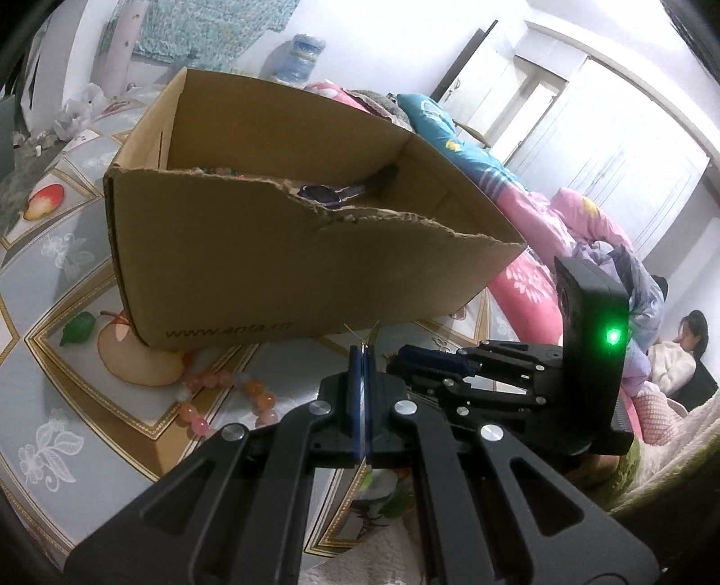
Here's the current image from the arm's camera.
Of the pair the cardboard box near column 293, row 270 and the pink bedspread near column 518, row 288, the one farther out is the pink bedspread.
Between the dark watch near column 322, row 194 and the spot at pixel column 554, row 384, the one lying at greater depth is the dark watch near column 322, row 194.
The spot at pixel column 158, row 405 is at a depth of 11 centimetres.
As for the spot at pixel column 364, row 69 and the spot at pixel column 134, row 249, the farther away is the spot at pixel column 364, row 69.
Looking at the spot at pixel column 448, row 195 and the spot at pixel column 441, row 55, what sits nearer the lens is the spot at pixel column 448, row 195.
The spot at pixel column 482, row 427 has a depth from the camera of 7 centimetres.
